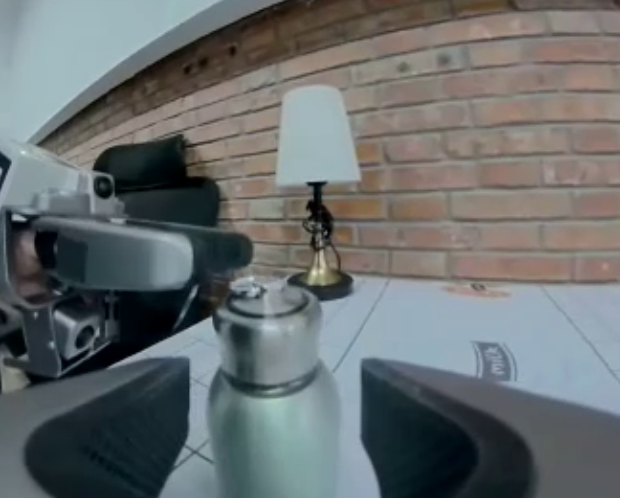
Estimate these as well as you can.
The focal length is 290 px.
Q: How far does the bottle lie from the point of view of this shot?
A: 12.2 cm
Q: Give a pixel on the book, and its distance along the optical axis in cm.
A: Not in frame
